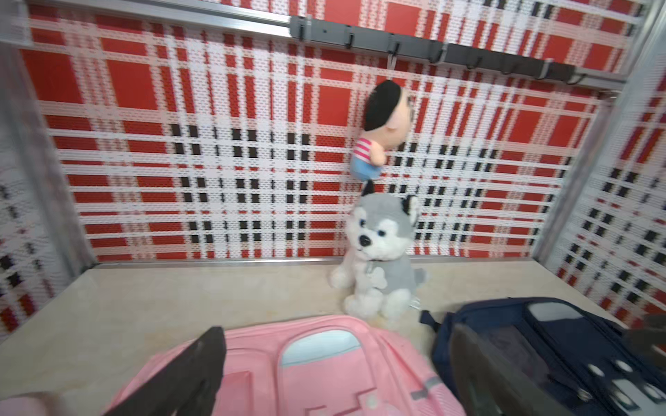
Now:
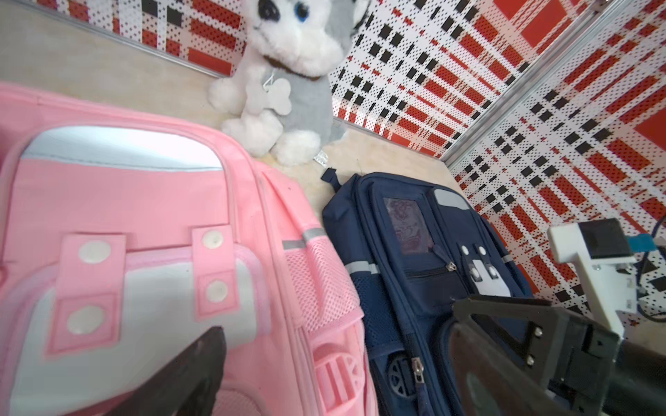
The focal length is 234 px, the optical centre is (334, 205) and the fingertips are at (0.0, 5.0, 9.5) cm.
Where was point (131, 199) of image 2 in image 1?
[325, 381]
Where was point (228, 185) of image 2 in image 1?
[366, 356]
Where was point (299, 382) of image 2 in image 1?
out of view
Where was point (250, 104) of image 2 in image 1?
[360, 286]
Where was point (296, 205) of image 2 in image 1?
[411, 359]
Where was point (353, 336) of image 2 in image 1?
out of view
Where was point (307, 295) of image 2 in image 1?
out of view
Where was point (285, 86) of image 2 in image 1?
[380, 271]
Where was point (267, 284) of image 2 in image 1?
out of view
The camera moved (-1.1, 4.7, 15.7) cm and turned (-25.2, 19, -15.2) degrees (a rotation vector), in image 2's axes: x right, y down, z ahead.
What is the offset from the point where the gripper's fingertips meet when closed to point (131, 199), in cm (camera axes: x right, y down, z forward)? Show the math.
Same point in image 1: (325, 381)
Lens distortion: small
Corrected for the turn = (325, 381) rotated by (25.2, -19, 15.2) degrees = (223, 246)
Parallax in x = 223 - 131 = 92 px
Pixels from centre = 223 - 334 = -111 px
Depth = (focal length * move right - pixels from centre * move ahead) / parallax = (234 * (-1.1) - (-111) * 15.7) / 92 = (-257.4 - (-1742.7)) / 92 = 1485.3 / 92 = 16.1 cm
Right of the camera = (x - centre x) * depth / focal length = (131 - 334) * 16.1 / 234 = -14.0 cm
Down from the camera = (y - centre y) * depth / focal length = (199 - 205) * 16.1 / 234 = -0.4 cm
Offset = (right, down, depth) - fingertips = (-14.0, -0.4, 16.1) - (0.0, 5.0, 9.5) = (-14.0, -5.4, 6.6) cm
Between the fingers? no
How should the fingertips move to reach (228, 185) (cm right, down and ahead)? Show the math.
Same point in image 1: (366, 356)
Lens distortion: small, but non-square pixels can throw off triangulation
Depth by eye ~ 19.4 cm
Right of the camera = (x - centre x) * depth / focal length = (228 - 334) * 19.4 / 234 = -8.8 cm
Down from the camera = (y - centre y) * depth / focal length = (185 - 205) * 19.4 / 234 = -1.7 cm
Offset = (right, down, depth) - fingertips = (-8.8, -1.7, 19.4) - (0.0, 5.0, 9.5) = (-8.8, -6.7, 9.9) cm
Between the fingers? no
